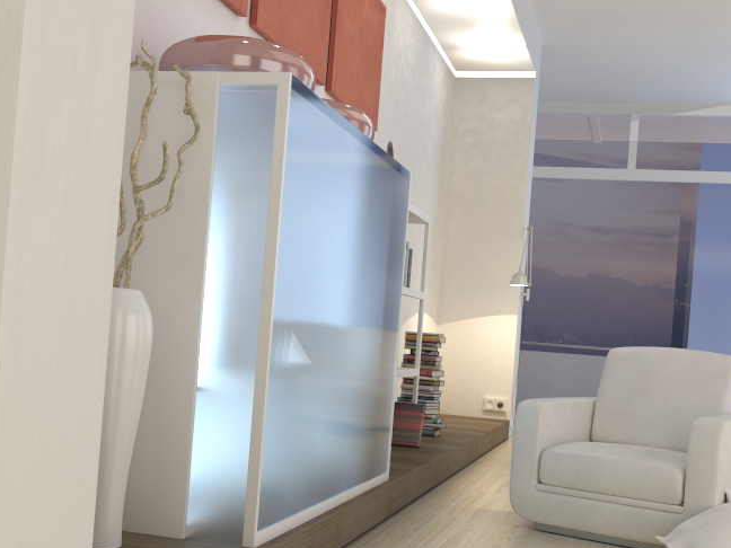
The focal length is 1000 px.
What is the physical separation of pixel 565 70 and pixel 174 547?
8.15 metres

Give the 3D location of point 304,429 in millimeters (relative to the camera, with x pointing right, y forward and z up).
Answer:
(-202, 3265, -510)

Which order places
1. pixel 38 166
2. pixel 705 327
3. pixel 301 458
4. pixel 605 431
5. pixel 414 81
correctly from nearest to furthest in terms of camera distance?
pixel 38 166, pixel 301 458, pixel 605 431, pixel 414 81, pixel 705 327

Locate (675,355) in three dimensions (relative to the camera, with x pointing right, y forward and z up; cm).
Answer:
(148, 477, -39)

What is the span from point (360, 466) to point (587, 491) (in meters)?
1.02

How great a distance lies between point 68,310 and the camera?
1814mm

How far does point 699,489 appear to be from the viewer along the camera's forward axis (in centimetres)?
398

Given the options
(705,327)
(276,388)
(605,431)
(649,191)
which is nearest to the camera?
(276,388)

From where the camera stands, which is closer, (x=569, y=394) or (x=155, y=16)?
(x=155, y=16)

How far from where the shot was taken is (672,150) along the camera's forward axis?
18288mm

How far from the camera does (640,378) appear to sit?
15.7ft

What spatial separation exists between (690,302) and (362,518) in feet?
25.6

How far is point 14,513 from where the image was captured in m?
1.68

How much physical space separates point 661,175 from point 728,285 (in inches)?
55.1

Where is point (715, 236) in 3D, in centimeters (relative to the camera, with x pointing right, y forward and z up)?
(379, 1087, 41)

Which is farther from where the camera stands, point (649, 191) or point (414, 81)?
point (649, 191)

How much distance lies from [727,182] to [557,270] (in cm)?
592

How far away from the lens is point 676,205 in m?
17.8

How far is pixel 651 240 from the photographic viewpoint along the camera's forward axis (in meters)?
17.5

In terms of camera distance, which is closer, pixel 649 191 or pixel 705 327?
pixel 705 327

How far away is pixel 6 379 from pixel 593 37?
8079mm

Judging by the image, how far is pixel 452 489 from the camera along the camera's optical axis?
5.43 meters

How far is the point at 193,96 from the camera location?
9.94ft
